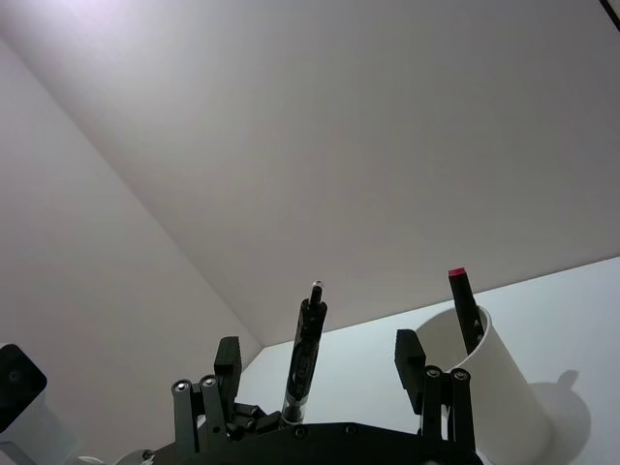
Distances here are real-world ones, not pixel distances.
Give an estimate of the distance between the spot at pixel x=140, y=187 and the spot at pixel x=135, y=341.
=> roughly 14.3 inches
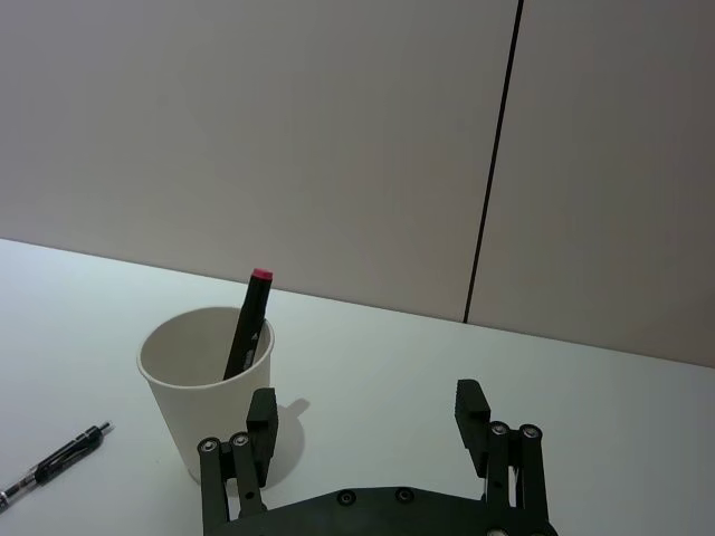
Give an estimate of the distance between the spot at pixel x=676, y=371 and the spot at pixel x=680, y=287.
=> roughly 3.7 inches
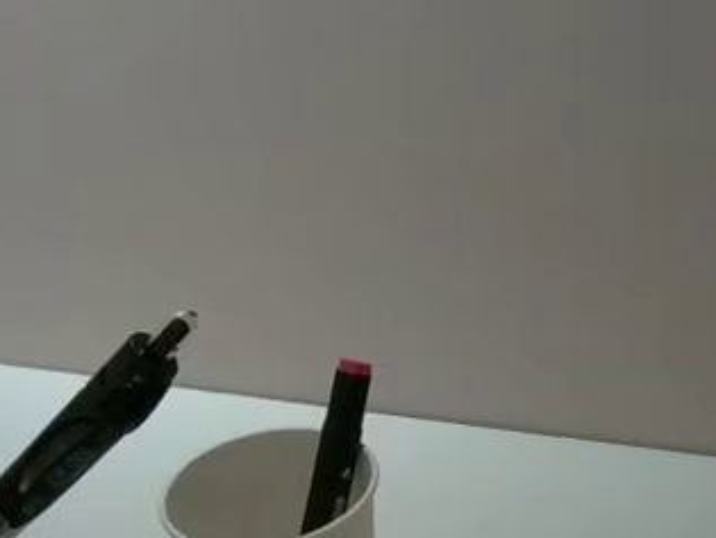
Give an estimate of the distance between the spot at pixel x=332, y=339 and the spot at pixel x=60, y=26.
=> roughly 10.8 inches
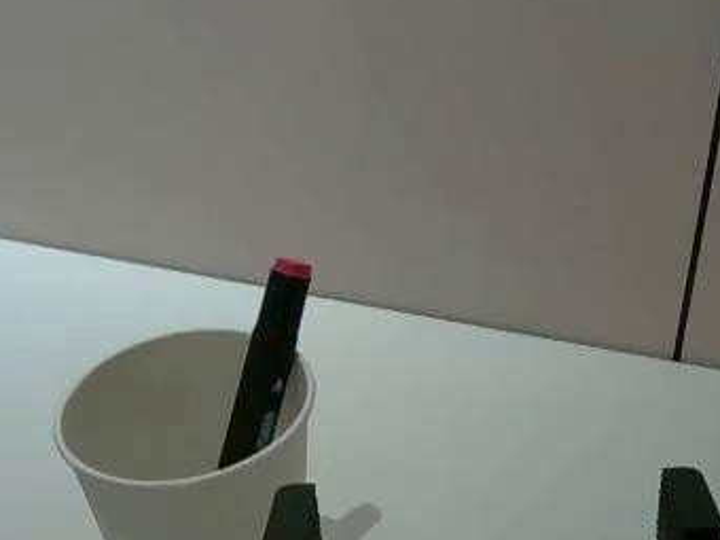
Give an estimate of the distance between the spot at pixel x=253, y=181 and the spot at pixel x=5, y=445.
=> roughly 8.2 inches
